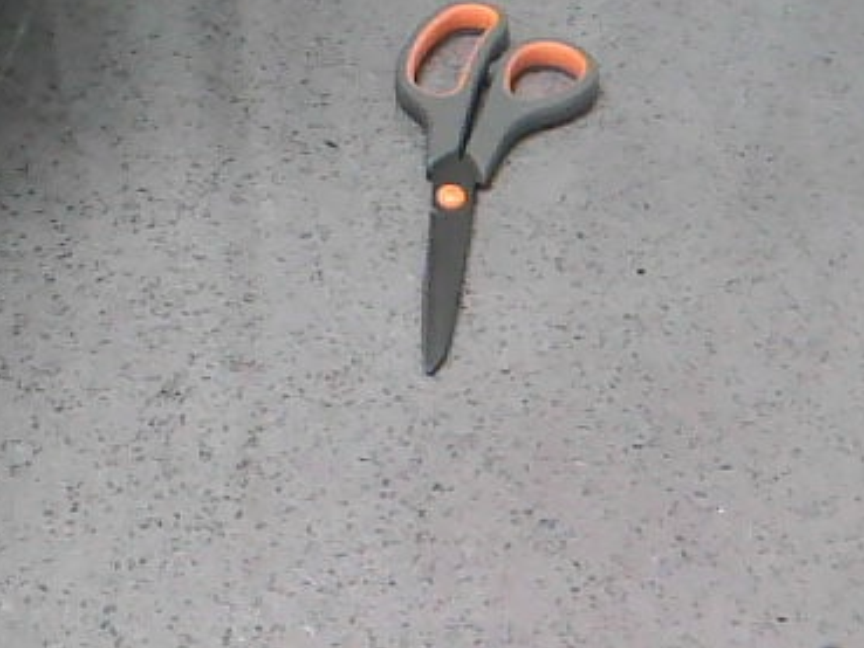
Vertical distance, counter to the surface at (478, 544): 0.0 in
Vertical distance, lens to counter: 10.8 in
